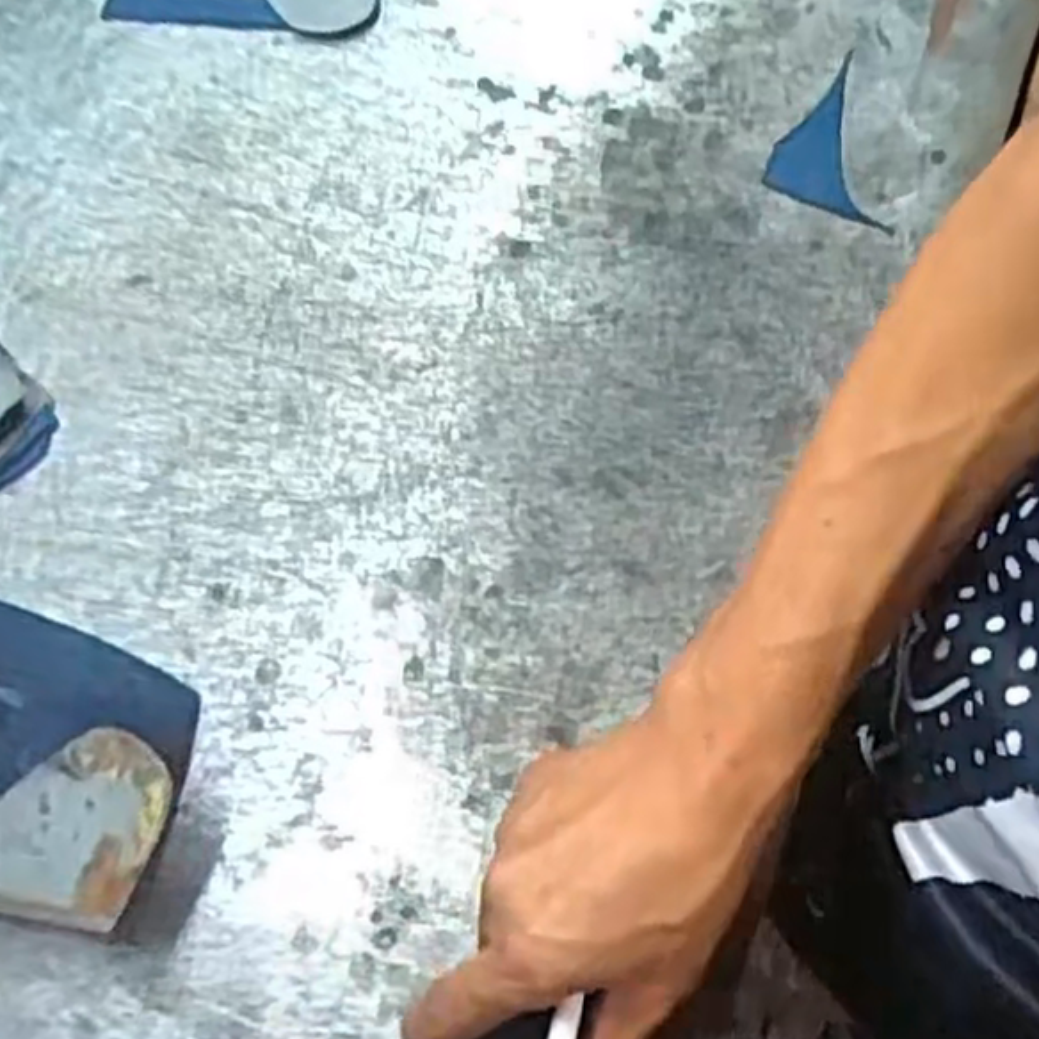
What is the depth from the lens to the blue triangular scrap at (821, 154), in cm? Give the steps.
Opposite edges: (846, 55), (885, 232)
True size parallel to the image plane ≈ 8.8 cm
Size in the image = √((885 - 846)² + (232 - 55)²) = 181 px
Focal length ≈ 1180 px
Depth = focal length × true size / size in the image = 1180 × 8.8 / 181 = 57.4 cm
